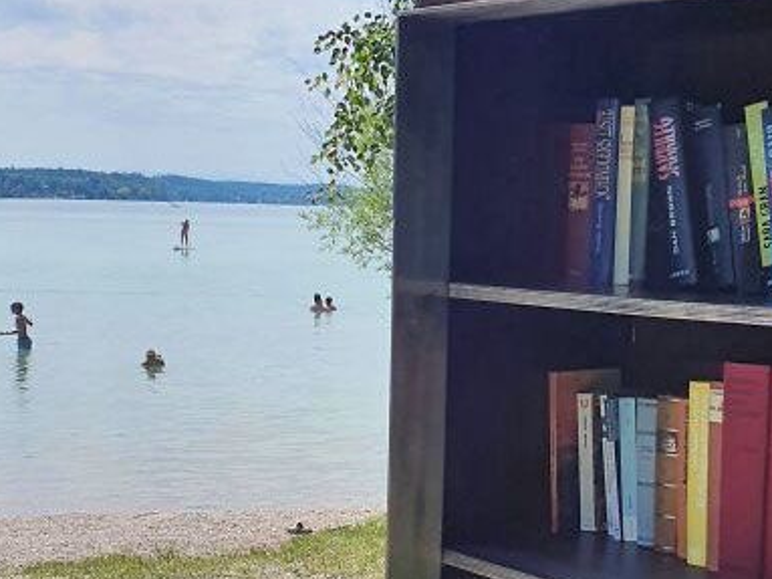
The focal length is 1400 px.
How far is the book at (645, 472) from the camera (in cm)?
205.7
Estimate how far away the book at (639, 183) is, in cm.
194.6
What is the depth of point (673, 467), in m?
2.018
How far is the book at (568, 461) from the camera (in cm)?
218.4
